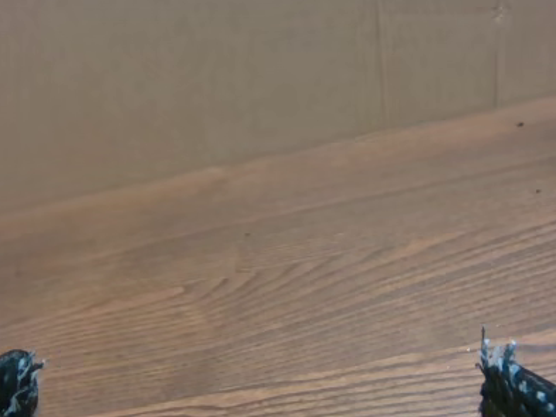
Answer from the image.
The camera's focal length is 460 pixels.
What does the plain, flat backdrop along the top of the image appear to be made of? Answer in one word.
Cardboard

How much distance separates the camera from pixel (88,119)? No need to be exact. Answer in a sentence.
Pixel (88,119) sits about 23 in away.

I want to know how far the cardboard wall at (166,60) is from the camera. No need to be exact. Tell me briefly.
Close to 22 in.

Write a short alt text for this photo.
Gripper tips over an empty tabletop

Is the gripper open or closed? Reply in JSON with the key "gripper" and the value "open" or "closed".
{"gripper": "open"}

